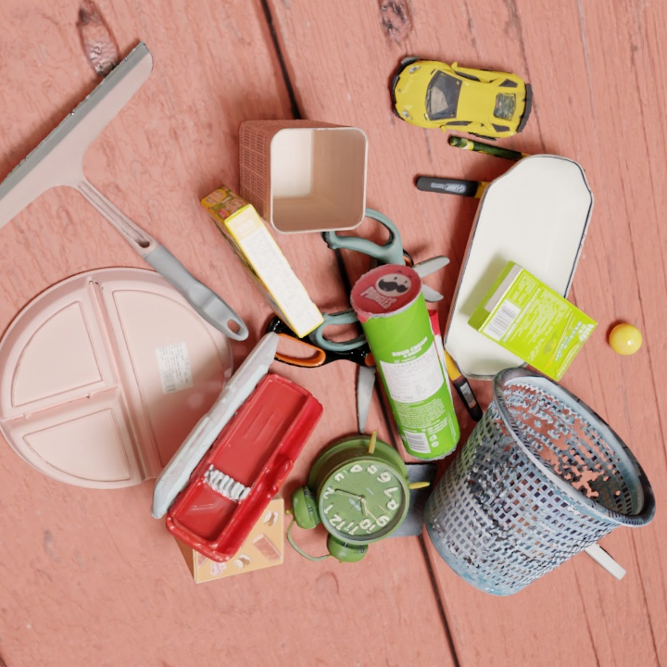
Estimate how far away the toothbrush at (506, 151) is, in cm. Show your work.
Edge pixels: (449, 135), (554, 156)
True size parallel to the image plane ≈ 11.8 cm
Size in pixels = sqrt((554 - 449)^2 + (156 - 135)^2) = 107 px
Focal length ≈ 850 px
Distance from the camera = focal length * true size / size in pixels = 850 * 11.8 / 107 = 93.7 cm
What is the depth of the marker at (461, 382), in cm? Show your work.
Edge pixels: (445, 354), (480, 419)
True size parallel to the image plane ≈ 8.8 cm
Size in pixels = sqrt((480 - 445)^2 + (419 - 354)^2) = 74 px
Distance from the camera = focal length * true size / size in pixels = 850 * 8.8 / 74 = 101.1 cm
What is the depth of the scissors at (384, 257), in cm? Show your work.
Edge pixels: (326, 323), (447, 258)
True size parallel to the image plane ≈ 14.0 cm
Size in pixels = sqrt((447 - 326)^2 + (323 - 258)^2) = 137 px
Distance from the camera = focal length * true size / size in pixels = 850 * 14.0 / 137 = 86.9 cm
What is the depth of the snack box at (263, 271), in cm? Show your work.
Edge pixels: (216, 188), (313, 331)
True size parallel to the image plane ≈ 16.3 cm
Size in pixels = sqrt((313 - 216)^2 + (331 - 188)^2) = 173 px
Distance from the camera = focal length * true size / size in pixels = 850 * 16.3 / 173 = 80.1 cm
